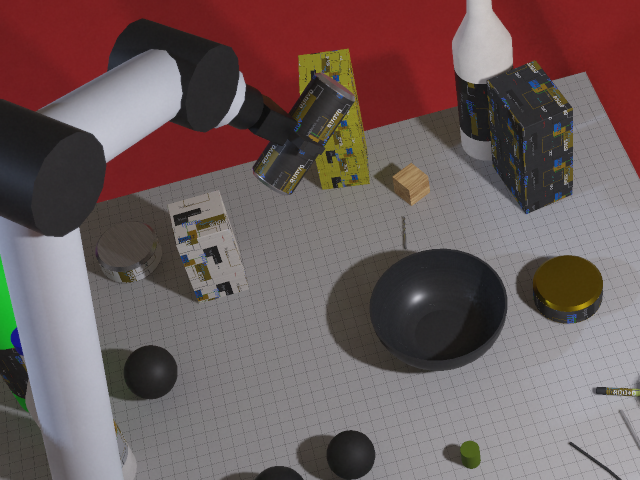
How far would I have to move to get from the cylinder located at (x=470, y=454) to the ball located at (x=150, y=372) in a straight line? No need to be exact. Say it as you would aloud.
Forty centimetres
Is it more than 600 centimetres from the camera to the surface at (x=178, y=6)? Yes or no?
No
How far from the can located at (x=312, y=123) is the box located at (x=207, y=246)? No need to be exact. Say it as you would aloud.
Twenty-eight centimetres
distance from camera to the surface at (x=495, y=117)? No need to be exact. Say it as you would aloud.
One hundred sixty-seven centimetres
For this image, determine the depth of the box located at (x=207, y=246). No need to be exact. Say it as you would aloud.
One hundred sixty-two centimetres
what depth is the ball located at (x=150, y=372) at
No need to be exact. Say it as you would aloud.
One hundred fifty-eight centimetres
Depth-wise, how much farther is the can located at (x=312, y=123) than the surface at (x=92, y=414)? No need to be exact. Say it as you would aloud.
Twenty-one centimetres
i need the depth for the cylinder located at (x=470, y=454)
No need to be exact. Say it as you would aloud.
One hundred forty-eight centimetres
